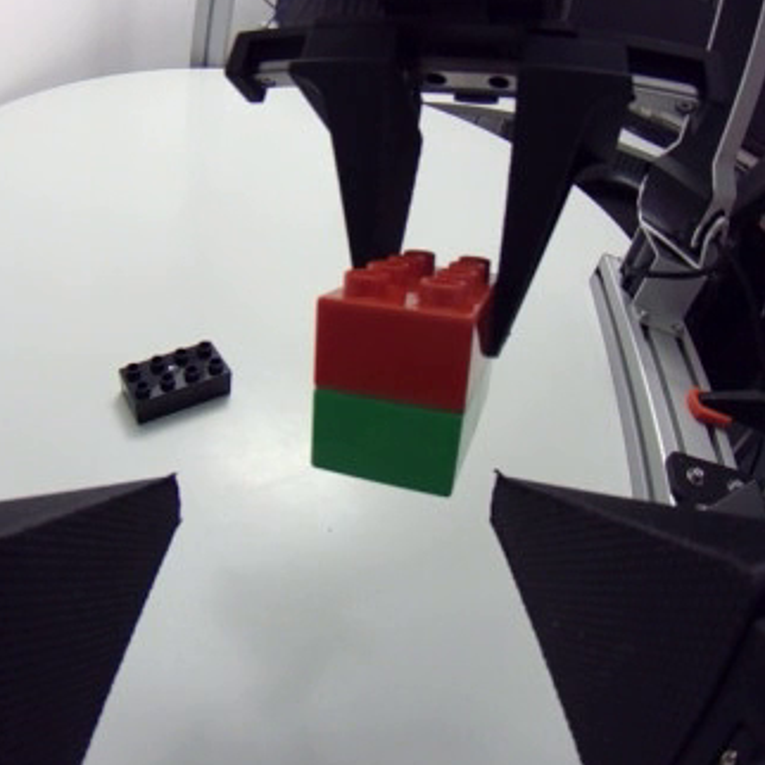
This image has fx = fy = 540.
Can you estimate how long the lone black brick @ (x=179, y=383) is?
Approximately 6.5 centimetres.
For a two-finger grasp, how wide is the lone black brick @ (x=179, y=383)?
About 3.7 centimetres, judging by the image.
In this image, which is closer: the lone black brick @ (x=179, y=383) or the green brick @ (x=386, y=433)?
The green brick sits closer.
